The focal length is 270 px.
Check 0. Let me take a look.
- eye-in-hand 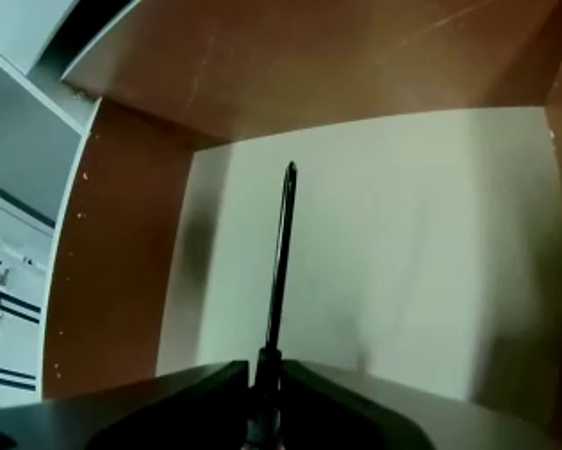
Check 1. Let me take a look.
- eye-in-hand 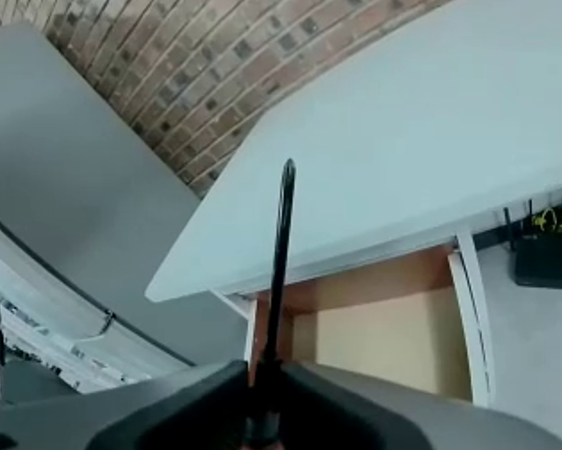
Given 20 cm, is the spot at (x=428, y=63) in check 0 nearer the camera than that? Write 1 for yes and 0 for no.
1
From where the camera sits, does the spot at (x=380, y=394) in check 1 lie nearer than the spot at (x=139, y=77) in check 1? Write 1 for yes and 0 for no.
1
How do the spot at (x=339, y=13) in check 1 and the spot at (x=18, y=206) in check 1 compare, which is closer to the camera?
the spot at (x=18, y=206) in check 1
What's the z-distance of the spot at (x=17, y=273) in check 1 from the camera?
approx. 40.1 cm
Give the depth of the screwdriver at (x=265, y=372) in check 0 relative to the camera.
approx. 10.1 cm
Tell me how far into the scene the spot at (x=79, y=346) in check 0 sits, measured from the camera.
approx. 14.6 cm
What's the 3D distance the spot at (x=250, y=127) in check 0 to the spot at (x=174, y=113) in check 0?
approx. 5.7 cm
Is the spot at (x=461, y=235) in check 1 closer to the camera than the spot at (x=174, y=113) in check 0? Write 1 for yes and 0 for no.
0
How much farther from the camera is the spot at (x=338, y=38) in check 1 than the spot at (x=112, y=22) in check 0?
46.7 cm
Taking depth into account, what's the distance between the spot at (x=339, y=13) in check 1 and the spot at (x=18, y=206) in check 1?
approx. 84.3 cm
